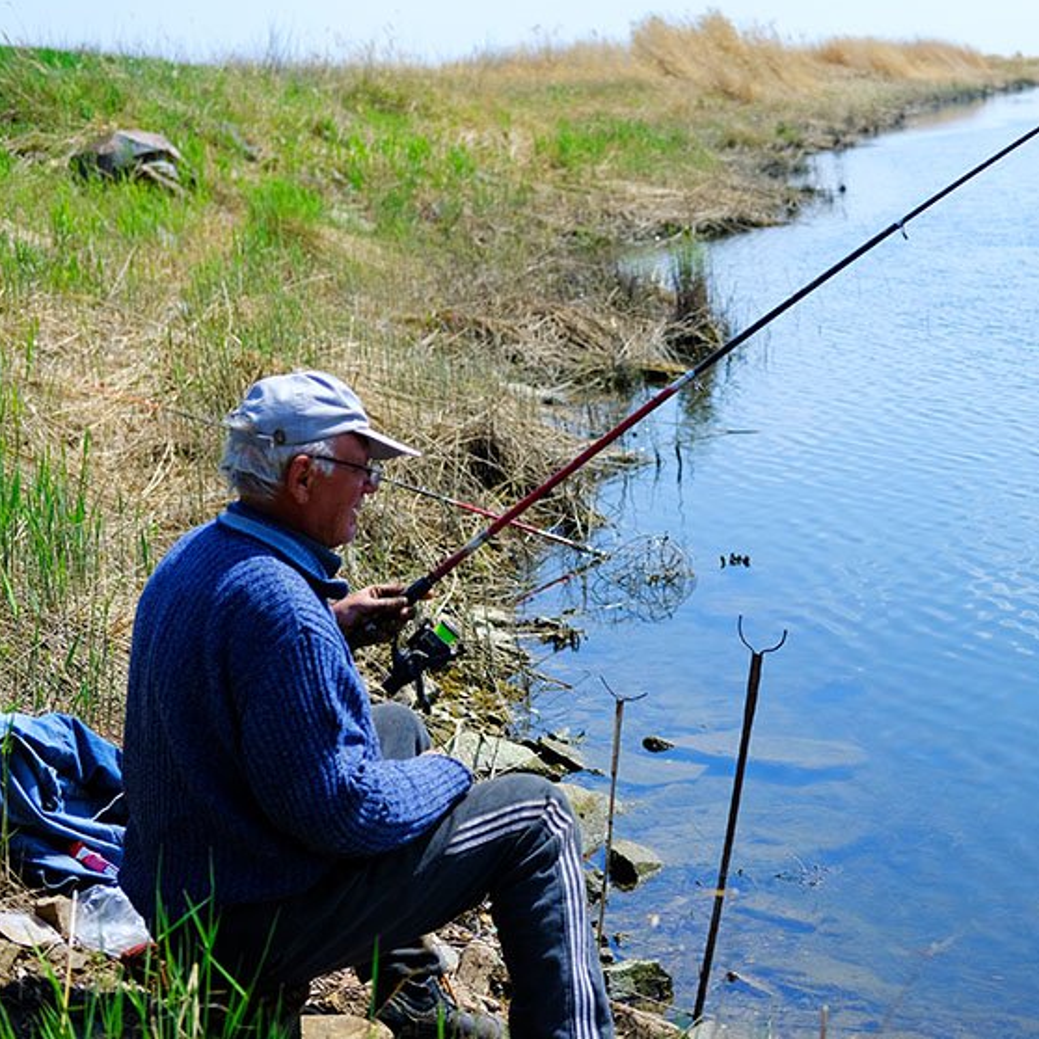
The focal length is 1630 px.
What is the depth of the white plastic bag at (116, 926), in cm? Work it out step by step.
Endpoints: (70, 934), (150, 935)
Physical span ≈ 14.7 cm
Span in the image = √((150 - 70)² + (935 - 934)²) = 80 px
Distance from the camera = focal length · physical span / span in the image = 1630 · 14.7 / 80 = 299.5 cm
